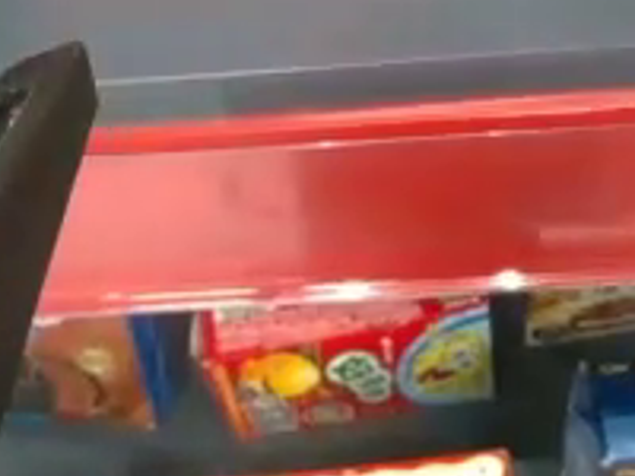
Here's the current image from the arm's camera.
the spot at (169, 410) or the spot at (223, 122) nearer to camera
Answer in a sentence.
The spot at (169, 410) and the spot at (223, 122) differ in depth, and the closer of them is the spot at (223, 122).

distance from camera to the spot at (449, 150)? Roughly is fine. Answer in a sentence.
From the lens, the spot at (449, 150) is about 20 centimetres away.

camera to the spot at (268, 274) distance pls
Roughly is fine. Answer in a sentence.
Relative to the camera, the spot at (268, 274) sits at a depth of 22 centimetres.

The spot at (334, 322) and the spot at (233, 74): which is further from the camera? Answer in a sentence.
Between the spot at (334, 322) and the spot at (233, 74), the object deeper in the scene is the spot at (334, 322).

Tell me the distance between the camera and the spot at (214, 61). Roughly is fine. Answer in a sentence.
Looking through the camera, the spot at (214, 61) is about 21 centimetres away.

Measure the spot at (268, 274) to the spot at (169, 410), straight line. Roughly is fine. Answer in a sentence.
The segment joining the spot at (268, 274) and the spot at (169, 410) has a length of 41 centimetres.

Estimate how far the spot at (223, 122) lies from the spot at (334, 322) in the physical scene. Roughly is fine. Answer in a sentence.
The vector from the spot at (334, 322) to the spot at (223, 122) has a length of 33 centimetres.

